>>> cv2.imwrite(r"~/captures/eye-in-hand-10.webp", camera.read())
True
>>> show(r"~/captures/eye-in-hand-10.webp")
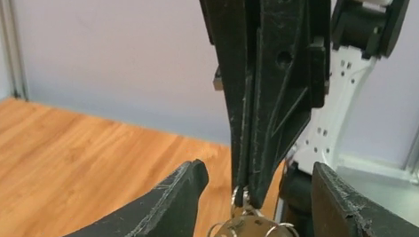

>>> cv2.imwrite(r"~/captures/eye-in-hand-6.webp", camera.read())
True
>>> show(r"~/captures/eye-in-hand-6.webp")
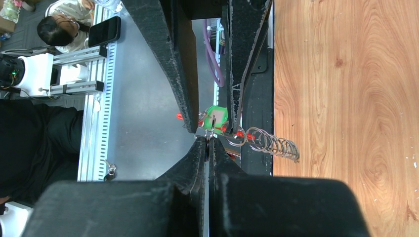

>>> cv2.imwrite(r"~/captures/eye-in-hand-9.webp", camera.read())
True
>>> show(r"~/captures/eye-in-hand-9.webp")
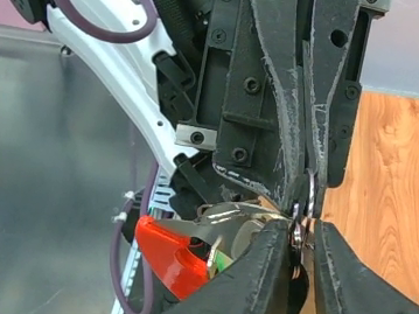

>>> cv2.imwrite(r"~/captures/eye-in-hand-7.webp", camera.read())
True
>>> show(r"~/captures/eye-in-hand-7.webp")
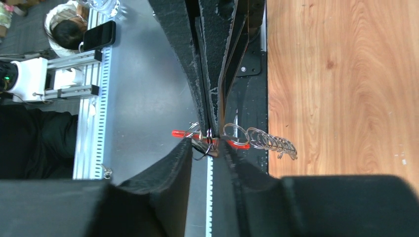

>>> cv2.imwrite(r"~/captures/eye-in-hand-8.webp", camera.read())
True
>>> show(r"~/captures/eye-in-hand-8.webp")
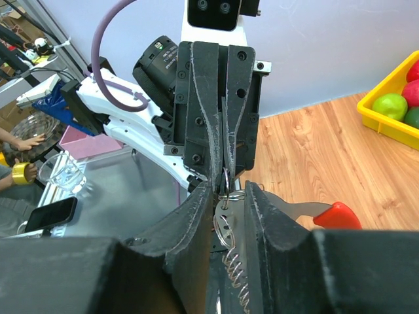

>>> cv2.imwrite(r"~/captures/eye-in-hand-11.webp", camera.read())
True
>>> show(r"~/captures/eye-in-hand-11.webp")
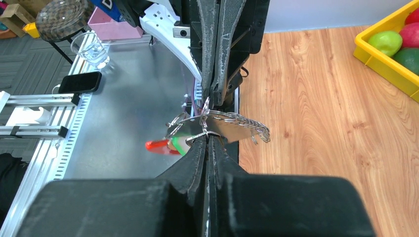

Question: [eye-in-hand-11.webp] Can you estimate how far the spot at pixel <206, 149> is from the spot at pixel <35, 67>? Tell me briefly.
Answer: Around 266.3 centimeters.

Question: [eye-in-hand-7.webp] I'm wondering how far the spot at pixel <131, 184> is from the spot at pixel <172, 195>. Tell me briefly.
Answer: Close to 1.5 centimeters.

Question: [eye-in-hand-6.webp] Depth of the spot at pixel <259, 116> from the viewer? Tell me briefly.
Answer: 43.3 centimeters or so.

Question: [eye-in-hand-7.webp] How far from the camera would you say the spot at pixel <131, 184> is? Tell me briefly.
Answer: Roughly 7.3 centimeters.

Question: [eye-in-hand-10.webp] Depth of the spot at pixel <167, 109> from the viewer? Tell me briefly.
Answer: Roughly 99.2 centimeters from the viewpoint.

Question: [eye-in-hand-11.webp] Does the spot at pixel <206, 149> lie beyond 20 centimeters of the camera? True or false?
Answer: False.

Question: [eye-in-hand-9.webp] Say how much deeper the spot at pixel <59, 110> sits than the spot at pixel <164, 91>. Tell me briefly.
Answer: By about 33.6 centimeters.

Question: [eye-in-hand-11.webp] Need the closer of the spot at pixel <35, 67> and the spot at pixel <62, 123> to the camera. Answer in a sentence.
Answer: The spot at pixel <62, 123> is closest.

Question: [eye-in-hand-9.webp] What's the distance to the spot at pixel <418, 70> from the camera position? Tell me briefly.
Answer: Estimated at 73.0 centimeters.

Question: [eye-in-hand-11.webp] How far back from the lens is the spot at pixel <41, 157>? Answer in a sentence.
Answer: The depth is 60.7 centimeters.

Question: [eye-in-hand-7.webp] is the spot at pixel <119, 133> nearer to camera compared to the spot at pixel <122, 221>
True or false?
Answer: False.

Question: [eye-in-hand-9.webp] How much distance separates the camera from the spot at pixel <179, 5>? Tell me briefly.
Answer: Estimated at 30.4 centimeters.

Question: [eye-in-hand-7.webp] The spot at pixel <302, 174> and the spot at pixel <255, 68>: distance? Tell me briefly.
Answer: Straight line: 22.9 centimeters.

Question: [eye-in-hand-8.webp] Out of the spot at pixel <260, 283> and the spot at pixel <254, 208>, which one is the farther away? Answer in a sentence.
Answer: My answer is the spot at pixel <254, 208>.

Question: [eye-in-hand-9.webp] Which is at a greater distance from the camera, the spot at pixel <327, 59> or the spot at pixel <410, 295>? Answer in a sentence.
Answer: The spot at pixel <410, 295> is the more distant one.

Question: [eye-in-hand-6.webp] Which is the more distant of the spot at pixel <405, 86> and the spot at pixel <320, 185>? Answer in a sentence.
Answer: I think the spot at pixel <405, 86>.

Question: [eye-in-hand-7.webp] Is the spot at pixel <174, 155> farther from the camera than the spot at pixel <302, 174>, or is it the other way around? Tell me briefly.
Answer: Farther: the spot at pixel <302, 174>

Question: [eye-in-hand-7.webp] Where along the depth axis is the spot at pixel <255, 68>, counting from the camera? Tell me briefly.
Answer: 44.8 centimeters from the camera.

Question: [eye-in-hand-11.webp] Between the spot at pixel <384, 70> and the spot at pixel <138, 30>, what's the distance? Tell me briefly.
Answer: About 73.2 centimeters.

